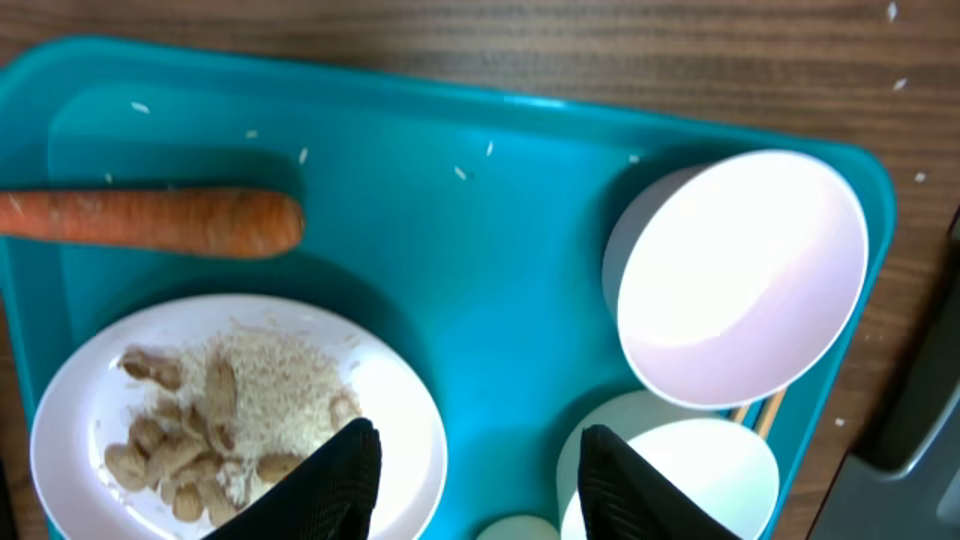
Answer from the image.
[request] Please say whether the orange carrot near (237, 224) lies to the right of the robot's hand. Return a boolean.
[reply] False
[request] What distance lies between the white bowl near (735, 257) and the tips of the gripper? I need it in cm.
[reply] 21.2 cm
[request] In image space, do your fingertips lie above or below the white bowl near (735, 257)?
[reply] Below
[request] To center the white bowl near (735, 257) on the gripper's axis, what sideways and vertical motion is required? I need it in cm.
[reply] Right by 13.4 cm and down by 3.3 cm
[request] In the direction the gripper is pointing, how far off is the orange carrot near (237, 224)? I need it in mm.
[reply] 106 mm
